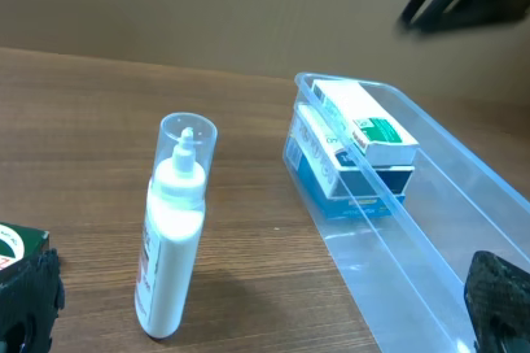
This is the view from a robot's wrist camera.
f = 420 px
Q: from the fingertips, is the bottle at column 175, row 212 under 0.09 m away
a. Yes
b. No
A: b.
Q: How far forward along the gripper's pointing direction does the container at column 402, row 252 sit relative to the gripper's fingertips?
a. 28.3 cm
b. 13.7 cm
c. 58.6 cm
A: b.
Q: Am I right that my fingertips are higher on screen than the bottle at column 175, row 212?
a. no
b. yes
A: a.
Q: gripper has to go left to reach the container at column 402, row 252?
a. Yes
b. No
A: b.
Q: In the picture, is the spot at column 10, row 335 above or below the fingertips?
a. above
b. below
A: b.
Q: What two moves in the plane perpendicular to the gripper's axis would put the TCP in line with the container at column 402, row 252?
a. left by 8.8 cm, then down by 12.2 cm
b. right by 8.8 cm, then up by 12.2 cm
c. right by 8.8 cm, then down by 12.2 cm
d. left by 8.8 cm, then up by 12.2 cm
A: c.
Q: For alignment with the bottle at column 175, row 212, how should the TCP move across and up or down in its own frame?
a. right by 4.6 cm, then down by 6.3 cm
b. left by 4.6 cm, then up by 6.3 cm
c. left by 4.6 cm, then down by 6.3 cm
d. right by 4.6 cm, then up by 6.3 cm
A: c.
